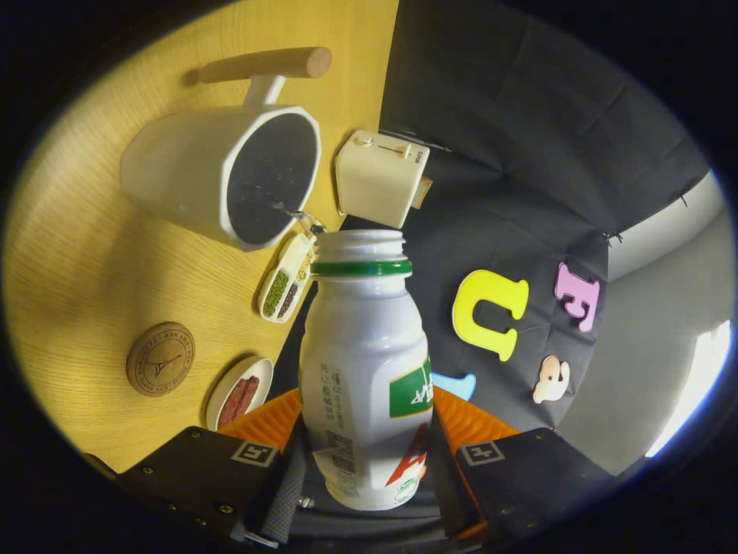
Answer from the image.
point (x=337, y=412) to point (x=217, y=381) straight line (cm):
27.8
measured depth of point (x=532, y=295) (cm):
72.3
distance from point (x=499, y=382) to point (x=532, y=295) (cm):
35.1
